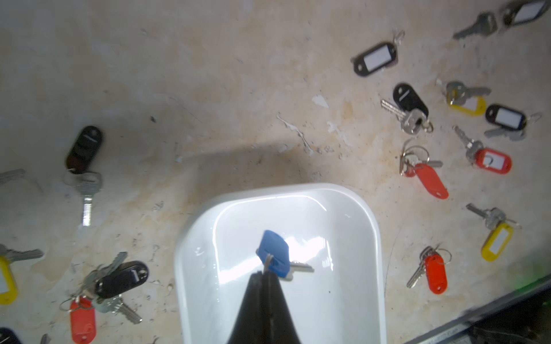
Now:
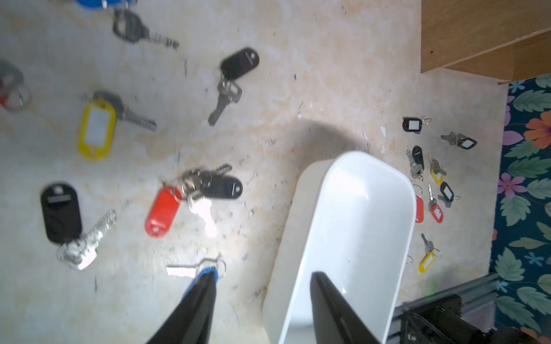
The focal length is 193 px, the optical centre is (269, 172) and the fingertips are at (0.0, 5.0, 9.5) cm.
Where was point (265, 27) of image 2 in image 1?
[93, 92]
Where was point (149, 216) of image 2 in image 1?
[72, 329]
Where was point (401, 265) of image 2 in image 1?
[377, 298]
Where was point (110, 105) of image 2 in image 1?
out of view
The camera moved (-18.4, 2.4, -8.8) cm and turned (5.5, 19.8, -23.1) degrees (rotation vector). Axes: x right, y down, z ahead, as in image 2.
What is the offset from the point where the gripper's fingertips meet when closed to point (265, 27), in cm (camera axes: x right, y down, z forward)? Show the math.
Match in image 1: (93, 92)
Lens distortion: small
With the camera's turn undone = (93, 92) rotated by (-5.5, -19.8, 23.1) degrees = (6, -21)
Parallax in x = 6 - 265 = -259 px
Pixels from centre = 6 - 269 = -263 px
Depth = (focal length * move right - pixels from centre * move ahead) / parallax = (193 * (-18.4) - (-263) * (-8.8)) / (-259) = (-3551.2 - 2314.4) / (-259) = -5865.6 / (-259) = 22.6 cm
Right of the camera: about -0.5 cm
Down from the camera: about -15.9 cm
From the fingertips = (right, down, depth) - fingertips = (-0.5, -15.9, 22.6) - (0.0, 5.0, 9.5) = (-0.5, -20.9, 13.1) cm
Between the fingers? no
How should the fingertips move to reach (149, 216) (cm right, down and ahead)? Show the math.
Match in image 1: (72, 329)
Lens distortion: small
With the camera's turn undone = (72, 329) rotated by (-5.5, -19.8, 23.1) degrees = (-331, 314)
Parallax in x = -331 - 149 = -480 px
Pixels from centre = -331 - 269 = -600 px
Depth = (focal length * move right - pixels from centre * move ahead) / parallax = (193 * (-18.4) - (-600) * (-8.8)) / (-480) = (-3551.2 - 5280) / (-480) = -8831.2 / (-480) = 18.4 cm
Right of the camera: about -11.4 cm
Down from the camera: about 4.0 cm
From the fingertips = (right, down, depth) - fingertips = (-11.4, 4.0, 18.4) - (0.0, 5.0, 9.5) = (-11.4, -1.0, 8.9) cm
Between the fingers? no
